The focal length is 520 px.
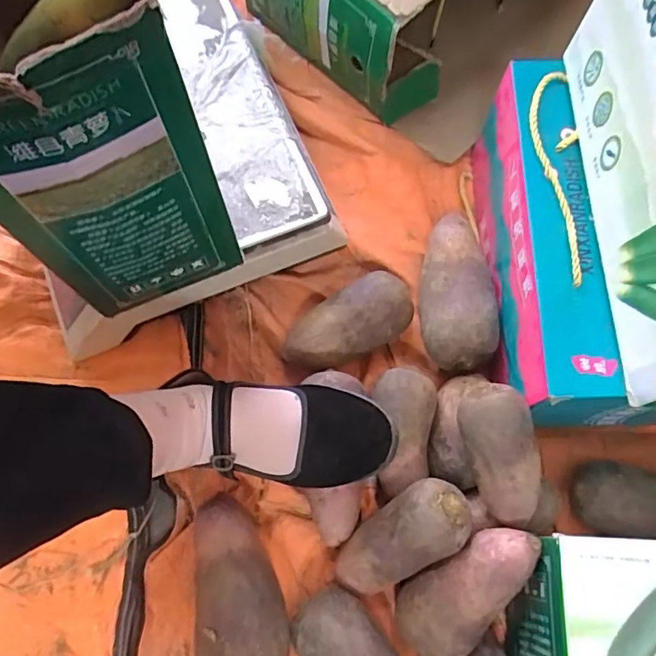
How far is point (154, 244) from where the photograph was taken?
0.391m

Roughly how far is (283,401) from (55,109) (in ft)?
0.862

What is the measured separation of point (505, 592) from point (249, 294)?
15.17 inches

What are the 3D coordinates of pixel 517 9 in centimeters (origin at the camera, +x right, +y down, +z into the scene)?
(25.6, -42.5, 73.7)

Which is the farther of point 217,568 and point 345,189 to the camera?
point 345,189

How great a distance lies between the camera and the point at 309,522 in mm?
504

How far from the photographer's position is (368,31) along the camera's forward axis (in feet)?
1.864

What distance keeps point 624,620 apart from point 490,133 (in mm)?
471

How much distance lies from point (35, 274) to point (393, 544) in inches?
19.05

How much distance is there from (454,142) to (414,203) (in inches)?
3.75

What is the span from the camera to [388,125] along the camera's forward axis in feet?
2.207

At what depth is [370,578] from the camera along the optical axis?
45.2cm

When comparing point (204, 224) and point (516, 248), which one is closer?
point (204, 224)

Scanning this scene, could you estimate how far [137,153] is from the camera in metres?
0.305

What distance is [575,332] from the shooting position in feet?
1.402

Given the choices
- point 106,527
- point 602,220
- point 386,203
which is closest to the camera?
point 602,220

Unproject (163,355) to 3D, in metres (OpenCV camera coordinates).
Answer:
(-0.184, 0.032, 0.583)

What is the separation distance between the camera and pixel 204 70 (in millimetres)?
563

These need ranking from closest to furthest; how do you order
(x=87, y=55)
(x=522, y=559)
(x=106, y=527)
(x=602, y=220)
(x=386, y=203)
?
(x=87, y=55)
(x=522, y=559)
(x=602, y=220)
(x=106, y=527)
(x=386, y=203)

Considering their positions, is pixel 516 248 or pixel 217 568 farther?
pixel 516 248

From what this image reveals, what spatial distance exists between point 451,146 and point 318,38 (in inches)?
7.98

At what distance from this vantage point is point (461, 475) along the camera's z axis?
0.477 metres

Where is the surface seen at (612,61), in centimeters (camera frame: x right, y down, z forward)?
(23.5, -21.8, 44.8)
